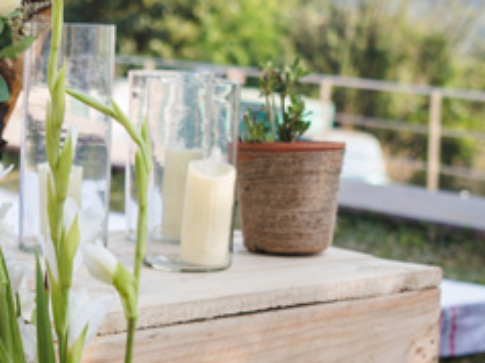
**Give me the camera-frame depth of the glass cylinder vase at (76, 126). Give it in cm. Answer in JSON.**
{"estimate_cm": 191}

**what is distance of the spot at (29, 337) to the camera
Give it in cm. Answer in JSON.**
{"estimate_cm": 163}

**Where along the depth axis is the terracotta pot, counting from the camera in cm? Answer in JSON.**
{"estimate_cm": 206}

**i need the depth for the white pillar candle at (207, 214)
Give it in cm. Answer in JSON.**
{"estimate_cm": 197}

